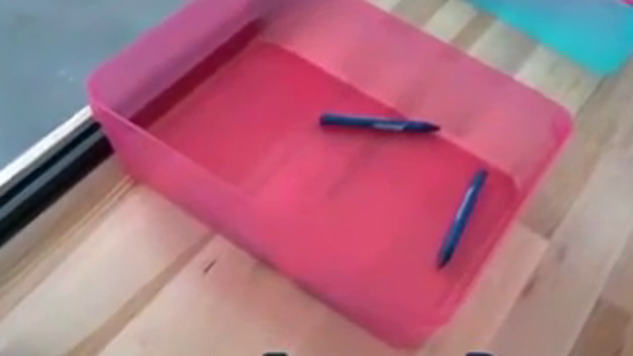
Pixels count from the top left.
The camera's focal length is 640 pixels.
<question>The pink bin: how wide?
Options: 26.7 cm | 78.7 cm | 45.8 cm</question>
<answer>26.7 cm</answer>
<question>Say the depth of the black pen at (477, 178).
Options: 21.6 cm | 45.0 cm</question>
<answer>45.0 cm</answer>
<question>Report the point-to-point distance between the black pen at (477, 178) and the pink bin at (335, 200).
Options: 5.8 cm | 3.3 cm | 1.8 cm | 10.4 cm</question>
<answer>10.4 cm</answer>
